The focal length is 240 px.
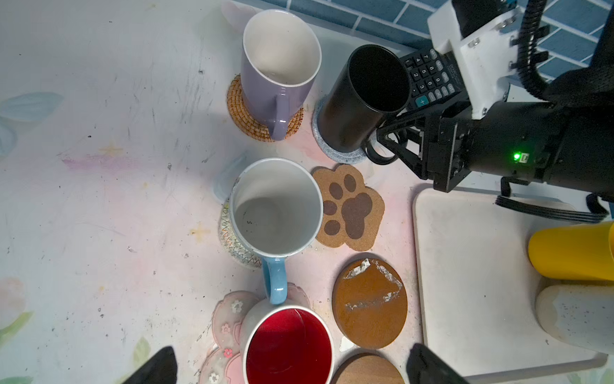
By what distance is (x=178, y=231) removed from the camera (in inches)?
10.55

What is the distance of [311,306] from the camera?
0.975 feet

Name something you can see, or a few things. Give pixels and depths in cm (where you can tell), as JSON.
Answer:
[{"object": "blue-grey coaster", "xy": [338, 155], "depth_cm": 36.2}, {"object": "lacy coaster", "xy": [232, 240]}, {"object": "flowery coaster", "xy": [226, 328], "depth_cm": 25.5}, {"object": "woven coaster", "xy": [240, 109], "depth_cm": 32.9}, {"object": "black mug", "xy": [360, 94]}, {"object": "paw coaster", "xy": [351, 207], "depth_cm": 34.7}]

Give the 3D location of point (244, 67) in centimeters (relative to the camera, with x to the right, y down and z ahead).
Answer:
(-7.0, -12.5, 26.8)

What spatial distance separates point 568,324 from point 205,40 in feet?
2.167

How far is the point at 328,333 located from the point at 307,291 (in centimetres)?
9.0

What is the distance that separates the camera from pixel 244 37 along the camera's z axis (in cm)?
25.6

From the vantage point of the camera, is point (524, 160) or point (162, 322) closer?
point (524, 160)

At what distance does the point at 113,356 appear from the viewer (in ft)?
0.710

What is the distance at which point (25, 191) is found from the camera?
231 millimetres

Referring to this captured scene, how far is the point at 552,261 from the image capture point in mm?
399

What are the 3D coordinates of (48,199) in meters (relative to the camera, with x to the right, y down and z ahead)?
(-0.278, 0.006, 0.236)

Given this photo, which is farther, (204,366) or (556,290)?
(556,290)

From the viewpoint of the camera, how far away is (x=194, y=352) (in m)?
0.240

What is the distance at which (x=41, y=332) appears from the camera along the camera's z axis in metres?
0.203

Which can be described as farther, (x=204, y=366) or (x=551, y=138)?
(x=204, y=366)

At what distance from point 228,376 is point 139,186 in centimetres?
22.9

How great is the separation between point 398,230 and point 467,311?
0.533 ft
